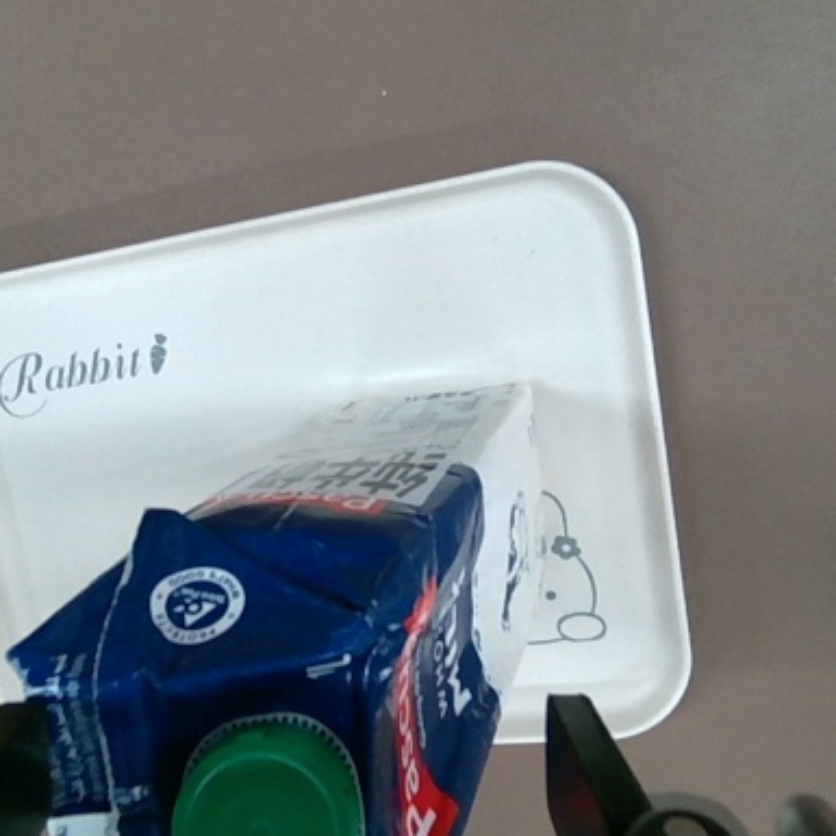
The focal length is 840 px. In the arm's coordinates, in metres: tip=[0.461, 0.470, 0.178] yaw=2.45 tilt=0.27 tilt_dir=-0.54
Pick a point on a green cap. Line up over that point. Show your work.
Green cap: pixel (270, 813)
Where the gripper would land: (299, 711)
Offset right in the picture ≈ 0.008 m (as if seen from straight overhead; perspective puts the point's pixel left of the landing spot)
Offset up in the picture ≈ 0.004 m
Picture right, in the arm's axes = (cos(yaw), sin(yaw)) = (cos(2.45), sin(2.45)) = (-0.770, 0.638)
Picture up, in the arm's axes = (-sin(yaw), cos(yaw)) = (-0.638, -0.770)
Move = offset right × picture right + offset up × picture up = 0.008 × (-0.770, 0.638) + 0.004 × (-0.638, -0.770) = (-0.009, 0.002) m
Target = tip + move = (0.461, 0.470) + (-0.009, 0.002) = (0.452, 0.472) m
Distance to move = √((-0.009)² + 0.002²) = 0.009 m
Lined up to begin with (within 0.02 m)? 0.009 < 0.02, so yes
